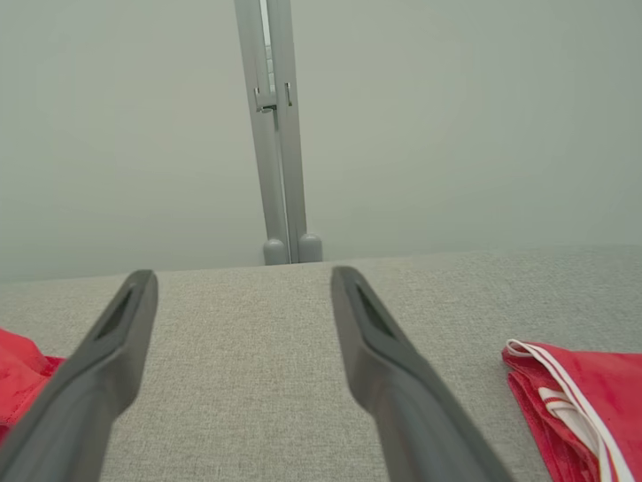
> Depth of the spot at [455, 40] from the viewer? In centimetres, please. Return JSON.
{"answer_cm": 67.5}
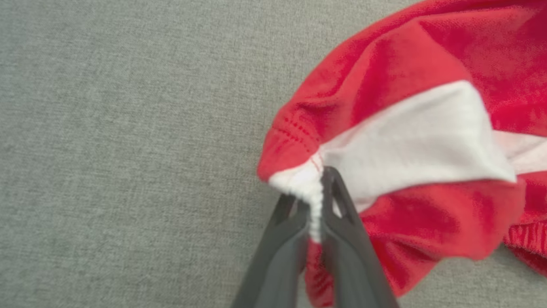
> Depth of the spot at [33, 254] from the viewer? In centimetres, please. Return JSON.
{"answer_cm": 13.3}
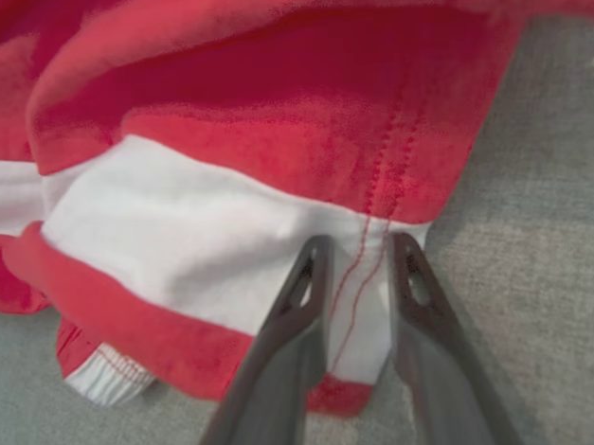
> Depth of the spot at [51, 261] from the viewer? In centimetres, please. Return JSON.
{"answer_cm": 13.5}
